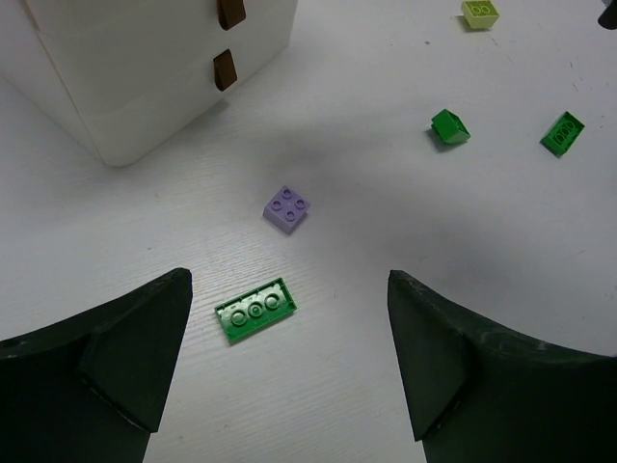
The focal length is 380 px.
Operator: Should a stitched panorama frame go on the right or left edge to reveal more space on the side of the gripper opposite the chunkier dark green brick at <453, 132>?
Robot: Left.
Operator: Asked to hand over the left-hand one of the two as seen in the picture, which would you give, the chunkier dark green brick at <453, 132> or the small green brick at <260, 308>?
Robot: The small green brick.
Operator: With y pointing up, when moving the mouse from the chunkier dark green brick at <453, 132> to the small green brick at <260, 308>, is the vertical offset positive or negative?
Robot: Negative.
